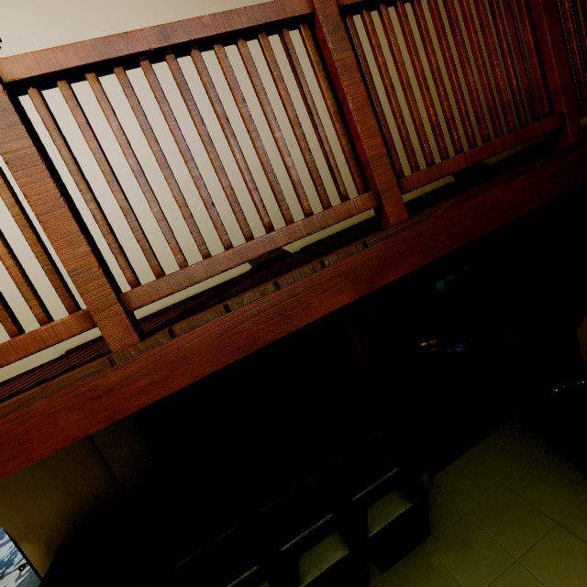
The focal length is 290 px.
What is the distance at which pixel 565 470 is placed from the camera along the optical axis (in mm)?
2914

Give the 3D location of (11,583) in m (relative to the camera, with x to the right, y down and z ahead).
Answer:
(-4.32, 4.45, 4.50)

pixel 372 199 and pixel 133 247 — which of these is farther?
pixel 133 247

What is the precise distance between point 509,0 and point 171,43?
1.57 m

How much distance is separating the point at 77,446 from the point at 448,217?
297 centimetres

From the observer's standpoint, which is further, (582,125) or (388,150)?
(582,125)

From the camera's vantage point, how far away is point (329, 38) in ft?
3.67

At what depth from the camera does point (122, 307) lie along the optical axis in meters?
0.98

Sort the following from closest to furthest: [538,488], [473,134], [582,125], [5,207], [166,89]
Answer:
[473,134] < [5,207] < [166,89] < [538,488] < [582,125]

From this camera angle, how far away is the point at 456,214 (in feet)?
4.35

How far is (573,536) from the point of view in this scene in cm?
243

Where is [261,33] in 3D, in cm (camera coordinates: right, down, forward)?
(-12, -95, 108)

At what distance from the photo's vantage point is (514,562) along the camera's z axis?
95.3 inches

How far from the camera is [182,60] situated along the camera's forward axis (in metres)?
2.32

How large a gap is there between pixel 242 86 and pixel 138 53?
177cm

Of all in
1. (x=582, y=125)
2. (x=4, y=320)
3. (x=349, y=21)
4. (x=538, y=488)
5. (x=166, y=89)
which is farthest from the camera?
(x=582, y=125)

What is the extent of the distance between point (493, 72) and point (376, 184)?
878 millimetres

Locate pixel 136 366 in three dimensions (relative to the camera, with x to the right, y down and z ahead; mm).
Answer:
(-533, 247, 994)

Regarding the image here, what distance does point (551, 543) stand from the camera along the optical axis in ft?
8.01

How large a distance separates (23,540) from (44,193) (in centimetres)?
283

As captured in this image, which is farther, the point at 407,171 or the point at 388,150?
the point at 407,171

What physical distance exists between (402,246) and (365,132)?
0.48 meters

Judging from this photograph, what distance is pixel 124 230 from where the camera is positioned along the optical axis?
2273mm
